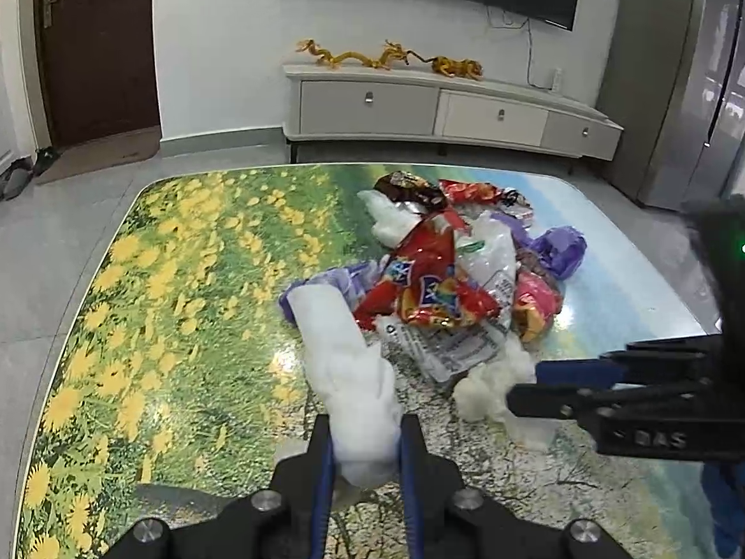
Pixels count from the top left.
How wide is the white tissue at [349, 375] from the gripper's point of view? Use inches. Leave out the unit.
1
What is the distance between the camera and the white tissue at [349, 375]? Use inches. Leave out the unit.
5
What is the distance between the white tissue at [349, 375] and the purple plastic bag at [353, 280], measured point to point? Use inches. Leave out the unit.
5
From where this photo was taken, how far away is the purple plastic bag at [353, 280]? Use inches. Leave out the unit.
10
